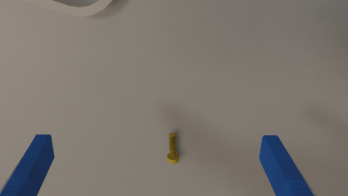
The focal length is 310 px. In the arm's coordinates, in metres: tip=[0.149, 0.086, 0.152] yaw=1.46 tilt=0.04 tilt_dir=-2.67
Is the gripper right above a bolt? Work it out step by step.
Bolt: at (173, 152)
Spot straight below the gripper: (159, 65)
Error right in the picture: about 0.013 m
Error up in the picture: about -0.082 m
Picture right, in the arm's axes = (cos(yaw), sin(yaw)) = (cos(1.46), sin(1.46)) = (0.111, 0.994)
Picture up, in the arm's axes = (-sin(yaw), cos(yaw)) = (-0.994, 0.111)
Move = error right * picture right + error up * picture up = 0.013 * (0.111, 0.994) + (-0.082) * (-0.994, 0.111) = (0.083, 0.004) m
New position = tip + move = (0.149, 0.086) + (0.083, 0.004) = (0.232, 0.090) m
Length of the move = sqrt(0.083^2 + 0.004^2) = 0.083 m
Lined up (within 0.02 m)? 0.083 >= 0.02, so no
